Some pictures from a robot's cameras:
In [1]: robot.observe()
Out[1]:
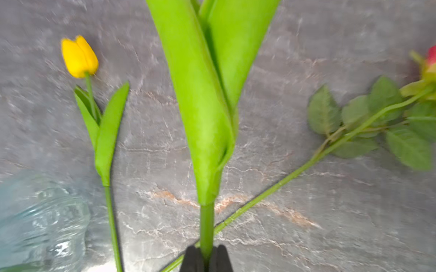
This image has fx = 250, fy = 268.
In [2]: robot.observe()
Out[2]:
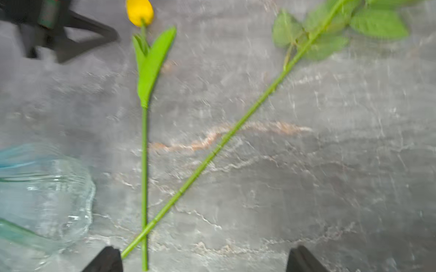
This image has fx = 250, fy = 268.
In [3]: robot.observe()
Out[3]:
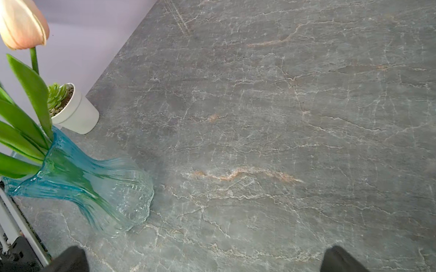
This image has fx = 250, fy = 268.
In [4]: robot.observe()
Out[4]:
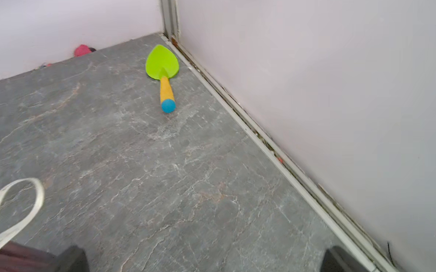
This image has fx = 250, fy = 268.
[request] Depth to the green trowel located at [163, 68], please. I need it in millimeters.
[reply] 531
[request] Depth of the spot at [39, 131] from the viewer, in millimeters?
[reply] 418
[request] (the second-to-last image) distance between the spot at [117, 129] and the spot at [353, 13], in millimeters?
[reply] 507
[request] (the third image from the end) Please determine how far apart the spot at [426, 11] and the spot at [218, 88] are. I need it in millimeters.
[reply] 217
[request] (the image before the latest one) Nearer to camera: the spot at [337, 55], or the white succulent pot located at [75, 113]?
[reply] spot at [337, 55]
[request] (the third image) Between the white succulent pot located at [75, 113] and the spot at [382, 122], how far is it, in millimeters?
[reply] 559
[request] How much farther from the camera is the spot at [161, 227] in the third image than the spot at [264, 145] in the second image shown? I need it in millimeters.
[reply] 143
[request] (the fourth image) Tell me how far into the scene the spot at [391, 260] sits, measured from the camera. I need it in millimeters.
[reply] 341
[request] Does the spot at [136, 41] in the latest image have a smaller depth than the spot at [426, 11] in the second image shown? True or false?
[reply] False
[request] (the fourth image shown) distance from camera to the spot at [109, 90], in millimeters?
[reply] 493
